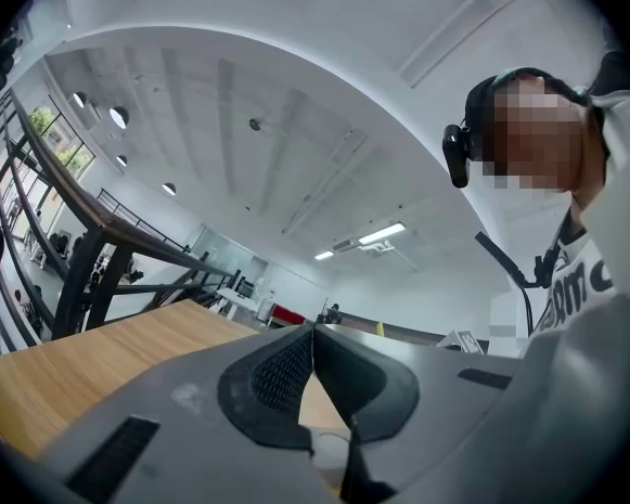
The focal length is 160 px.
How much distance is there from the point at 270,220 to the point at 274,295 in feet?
9.46

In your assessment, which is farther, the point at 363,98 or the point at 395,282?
the point at 395,282

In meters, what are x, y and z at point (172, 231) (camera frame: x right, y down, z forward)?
(-5.359, -0.742, 4.976)

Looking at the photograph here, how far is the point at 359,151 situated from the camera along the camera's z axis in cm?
226.3

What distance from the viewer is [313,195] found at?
3.70 meters

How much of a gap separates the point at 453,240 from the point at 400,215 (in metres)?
1.25

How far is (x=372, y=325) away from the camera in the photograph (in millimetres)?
4020

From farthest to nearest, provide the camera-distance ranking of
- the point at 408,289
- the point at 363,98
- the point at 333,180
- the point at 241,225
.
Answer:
the point at 241,225 > the point at 408,289 > the point at 333,180 > the point at 363,98

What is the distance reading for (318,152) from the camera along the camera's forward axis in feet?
9.06

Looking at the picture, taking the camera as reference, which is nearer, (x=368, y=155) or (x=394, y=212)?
(x=368, y=155)

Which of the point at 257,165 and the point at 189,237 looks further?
the point at 189,237

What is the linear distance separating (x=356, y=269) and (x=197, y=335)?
19.132ft

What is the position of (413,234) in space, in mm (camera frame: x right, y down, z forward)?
(2166, -368, 3294)

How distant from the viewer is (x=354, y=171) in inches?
109.29

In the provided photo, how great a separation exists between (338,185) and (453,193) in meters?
2.50

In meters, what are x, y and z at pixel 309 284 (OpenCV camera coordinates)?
(-0.206, 1.267, 6.290)

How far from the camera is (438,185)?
3.246ft

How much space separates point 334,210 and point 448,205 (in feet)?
10.12

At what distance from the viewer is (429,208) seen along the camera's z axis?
2.56 meters

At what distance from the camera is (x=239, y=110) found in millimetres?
2377

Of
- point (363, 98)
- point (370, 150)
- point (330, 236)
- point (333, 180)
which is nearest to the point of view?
point (363, 98)

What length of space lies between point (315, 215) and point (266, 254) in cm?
264.3

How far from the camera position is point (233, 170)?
428.5cm
